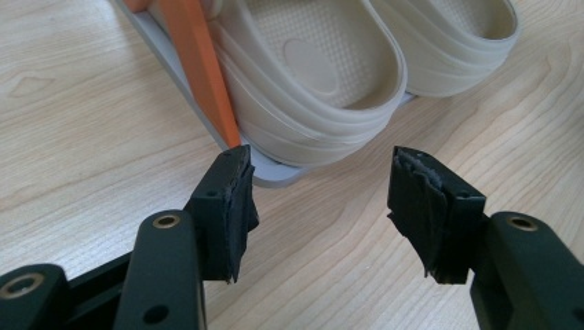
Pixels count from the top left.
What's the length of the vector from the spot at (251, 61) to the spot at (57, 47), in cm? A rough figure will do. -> 13 centimetres
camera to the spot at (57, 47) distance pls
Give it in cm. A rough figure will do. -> 17 centimetres
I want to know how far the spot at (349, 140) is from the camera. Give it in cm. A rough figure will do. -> 14 centimetres
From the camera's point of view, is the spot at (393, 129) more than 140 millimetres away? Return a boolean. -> True
